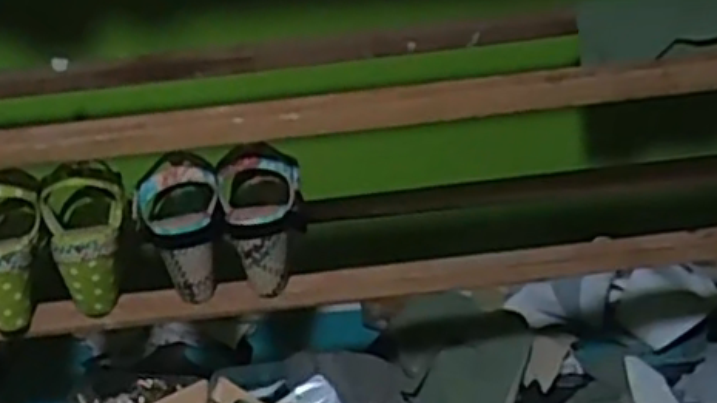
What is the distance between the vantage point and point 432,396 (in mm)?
1090

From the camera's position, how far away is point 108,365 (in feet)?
4.018

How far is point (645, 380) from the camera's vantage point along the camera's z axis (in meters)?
1.111

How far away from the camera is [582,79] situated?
0.843m

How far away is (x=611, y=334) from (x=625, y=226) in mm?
155

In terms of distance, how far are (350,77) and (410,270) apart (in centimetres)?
23.4

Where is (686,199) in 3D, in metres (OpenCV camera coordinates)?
(0.410, -0.002, 1.151)

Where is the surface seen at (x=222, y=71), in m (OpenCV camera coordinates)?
(-0.148, -0.141, 0.968)

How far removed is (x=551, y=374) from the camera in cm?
110.9

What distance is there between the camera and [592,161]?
1184mm

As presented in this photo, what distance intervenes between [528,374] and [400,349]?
15.7 centimetres

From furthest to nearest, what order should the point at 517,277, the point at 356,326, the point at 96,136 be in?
the point at 356,326, the point at 517,277, the point at 96,136

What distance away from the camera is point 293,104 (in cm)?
82.3

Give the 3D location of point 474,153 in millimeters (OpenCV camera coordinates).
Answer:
(137, -57, 1073)

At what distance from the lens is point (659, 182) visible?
1.118m

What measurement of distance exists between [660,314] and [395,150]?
17.67 inches

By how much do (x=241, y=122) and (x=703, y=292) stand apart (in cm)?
71.1

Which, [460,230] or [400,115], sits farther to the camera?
[460,230]

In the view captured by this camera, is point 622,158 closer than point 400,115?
No

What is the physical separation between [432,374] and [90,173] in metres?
0.486

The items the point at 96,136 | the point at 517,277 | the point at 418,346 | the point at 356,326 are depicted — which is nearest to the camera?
the point at 96,136

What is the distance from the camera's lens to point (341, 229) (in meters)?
1.108

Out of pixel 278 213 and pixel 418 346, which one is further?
pixel 418 346
